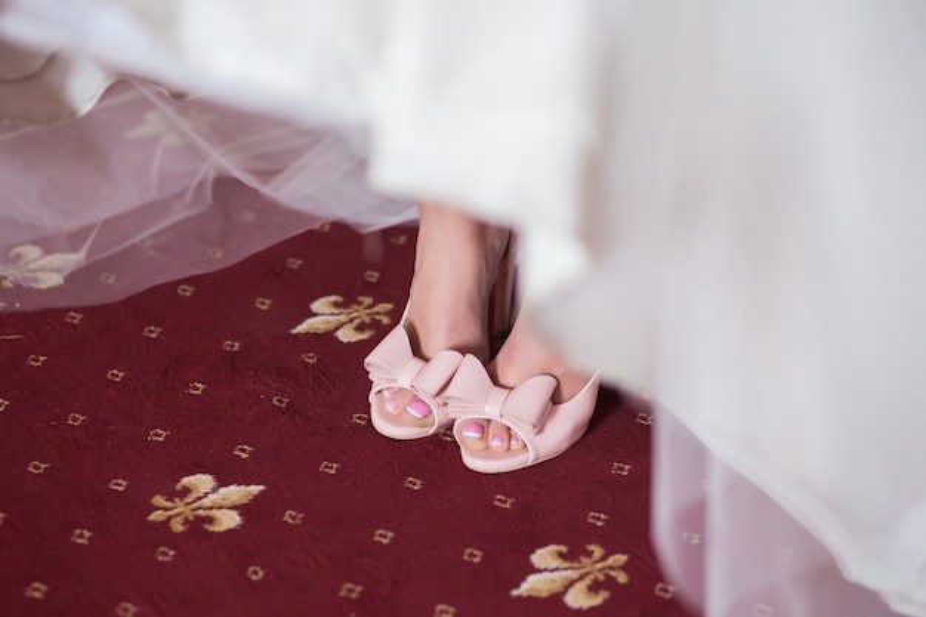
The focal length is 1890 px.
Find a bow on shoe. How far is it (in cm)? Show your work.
Location: (499, 398)
Edges: (447, 386), (549, 409)
Apparent size = √((549 - 447)² + (409 - 386)²) = 105 px
Actual size ≈ 9.0 cm
Distance = focal length × actual size / apparent size = 1890 × 9.0 / 105 = 162.0 cm
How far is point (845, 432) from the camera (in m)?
1.395
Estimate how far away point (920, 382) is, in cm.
139.5
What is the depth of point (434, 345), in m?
1.678
